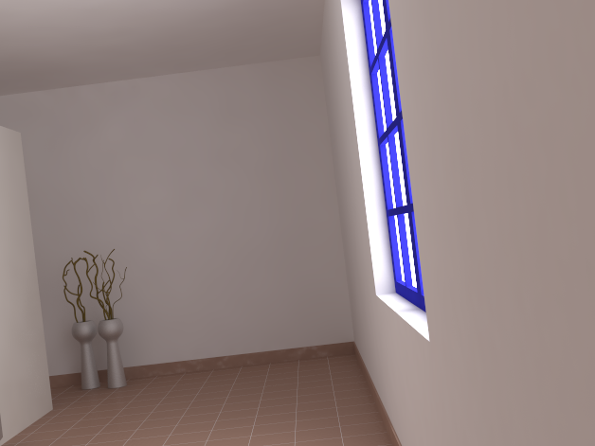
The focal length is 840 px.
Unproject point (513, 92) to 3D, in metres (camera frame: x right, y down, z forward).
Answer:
(0.29, -0.18, 1.14)

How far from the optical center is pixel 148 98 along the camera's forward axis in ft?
23.1

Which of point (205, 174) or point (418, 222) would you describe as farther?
point (205, 174)

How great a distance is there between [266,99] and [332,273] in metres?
1.55

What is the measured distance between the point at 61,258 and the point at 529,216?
6328mm

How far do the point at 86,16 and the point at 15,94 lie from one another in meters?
2.28

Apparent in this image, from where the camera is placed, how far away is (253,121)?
7.02 m

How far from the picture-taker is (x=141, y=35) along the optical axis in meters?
5.66

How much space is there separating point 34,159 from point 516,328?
6333mm

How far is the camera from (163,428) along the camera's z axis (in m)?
4.90

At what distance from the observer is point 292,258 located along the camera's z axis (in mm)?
7006

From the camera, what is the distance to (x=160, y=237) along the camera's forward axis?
7015 millimetres

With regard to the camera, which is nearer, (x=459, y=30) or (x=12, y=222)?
(x=459, y=30)

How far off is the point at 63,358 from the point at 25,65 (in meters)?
2.47

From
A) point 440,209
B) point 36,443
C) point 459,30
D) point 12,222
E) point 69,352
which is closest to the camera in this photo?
point 459,30

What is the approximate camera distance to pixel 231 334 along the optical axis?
23.0 ft

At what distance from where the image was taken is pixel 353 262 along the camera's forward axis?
18.4 ft

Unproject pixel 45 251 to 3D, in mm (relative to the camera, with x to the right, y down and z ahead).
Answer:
(-2120, 239, 7023)

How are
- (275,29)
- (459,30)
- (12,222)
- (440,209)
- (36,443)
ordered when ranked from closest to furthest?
(459,30), (440,209), (36,443), (12,222), (275,29)

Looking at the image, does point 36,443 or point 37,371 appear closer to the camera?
point 36,443

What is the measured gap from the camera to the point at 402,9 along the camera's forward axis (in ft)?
6.78

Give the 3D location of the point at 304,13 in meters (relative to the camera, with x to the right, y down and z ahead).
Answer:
(0.05, -1.40, 5.63)

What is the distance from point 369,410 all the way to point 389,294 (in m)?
1.08
